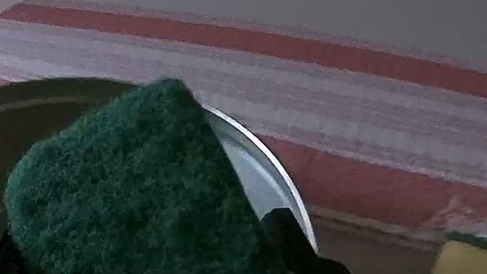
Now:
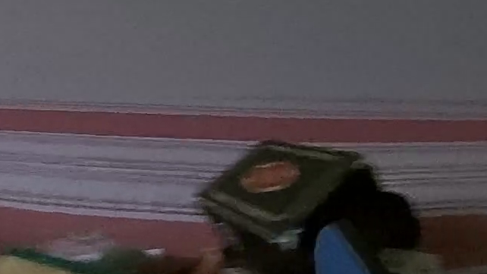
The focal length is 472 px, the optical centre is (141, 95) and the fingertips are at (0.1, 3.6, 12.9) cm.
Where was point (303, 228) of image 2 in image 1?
out of view
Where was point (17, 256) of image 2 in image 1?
[466, 240]
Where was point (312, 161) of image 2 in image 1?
out of view
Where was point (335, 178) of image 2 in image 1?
out of view
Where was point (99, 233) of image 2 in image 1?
[458, 200]
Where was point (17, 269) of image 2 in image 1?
[465, 255]
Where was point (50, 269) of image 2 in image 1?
out of view
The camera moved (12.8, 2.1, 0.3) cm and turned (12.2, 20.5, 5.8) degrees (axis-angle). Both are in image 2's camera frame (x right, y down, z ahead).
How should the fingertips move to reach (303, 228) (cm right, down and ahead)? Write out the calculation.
Same point in image 1: out of view, so can't triangulate
Depth ≈ 16.8 cm
Right of the camera ≈ 6.2 cm
Down from the camera ≈ 5.1 cm
From the fingertips = (right, down, depth) − fingertips = (6.2, 5.1, 16.8) − (0.1, 3.6, 12.9) = (6.1, 1.5, 3.9) cm
Would closing now pinch that exact spot? no
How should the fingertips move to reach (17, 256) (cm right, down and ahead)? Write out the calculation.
Same point in image 1: (466, 240)
Lens distortion: too large to triangulate
Depth ≈ 17.3 cm
Right of the camera ≈ -4.9 cm
Down from the camera ≈ 6.3 cm
From the fingertips = (right, down, depth) − fingertips = (-4.9, 6.3, 17.3) − (0.1, 3.6, 12.9) = (-5.0, 2.7, 4.4) cm
Would closing now pinch that exact spot? no
